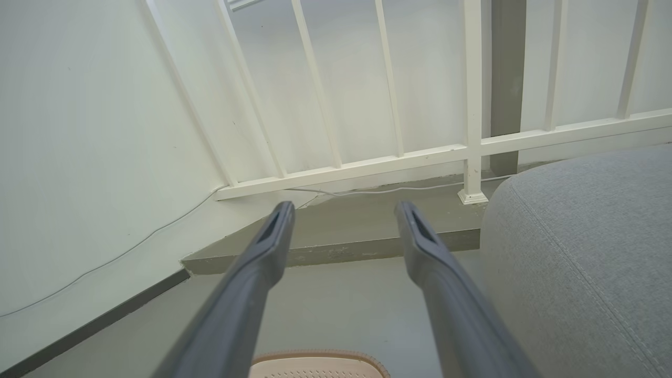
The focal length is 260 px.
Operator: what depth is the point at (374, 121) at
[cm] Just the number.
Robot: 96.6
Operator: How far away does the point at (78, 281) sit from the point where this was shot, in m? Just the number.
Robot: 0.729
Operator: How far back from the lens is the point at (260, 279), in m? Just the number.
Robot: 0.075
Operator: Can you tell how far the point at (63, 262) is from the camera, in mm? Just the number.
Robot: 697
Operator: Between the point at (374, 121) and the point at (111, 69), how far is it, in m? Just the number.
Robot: 0.816
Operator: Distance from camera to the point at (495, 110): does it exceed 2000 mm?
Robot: no
